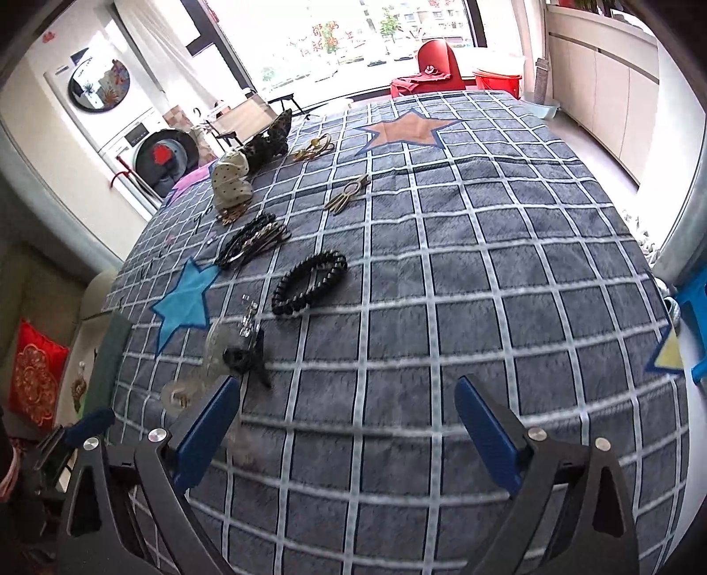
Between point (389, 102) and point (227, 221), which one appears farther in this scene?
point (389, 102)

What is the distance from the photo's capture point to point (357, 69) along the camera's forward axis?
1460 millimetres

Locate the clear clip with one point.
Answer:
[248,322]

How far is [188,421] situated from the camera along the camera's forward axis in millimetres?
76

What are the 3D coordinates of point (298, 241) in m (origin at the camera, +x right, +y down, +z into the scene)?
(-0.042, -0.054, 0.237)

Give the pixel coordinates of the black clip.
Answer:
(247, 358)

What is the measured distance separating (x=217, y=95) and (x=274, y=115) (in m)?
0.60

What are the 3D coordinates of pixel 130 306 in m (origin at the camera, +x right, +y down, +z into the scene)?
(-0.319, 0.006, 0.310)

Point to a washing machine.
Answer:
[163, 158]

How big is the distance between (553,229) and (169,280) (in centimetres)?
40.9

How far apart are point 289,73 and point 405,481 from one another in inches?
91.96

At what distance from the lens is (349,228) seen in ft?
0.74

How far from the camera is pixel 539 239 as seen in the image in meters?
0.16

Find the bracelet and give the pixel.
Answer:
(309,281)

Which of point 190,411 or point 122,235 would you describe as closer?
point 190,411

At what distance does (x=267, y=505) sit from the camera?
5.00 inches

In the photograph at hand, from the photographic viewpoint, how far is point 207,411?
3.29 inches

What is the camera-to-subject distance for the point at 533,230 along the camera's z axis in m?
0.16

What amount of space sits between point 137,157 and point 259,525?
1.92 meters

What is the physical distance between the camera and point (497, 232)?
17.3 centimetres

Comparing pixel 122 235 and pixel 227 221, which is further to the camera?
pixel 122 235
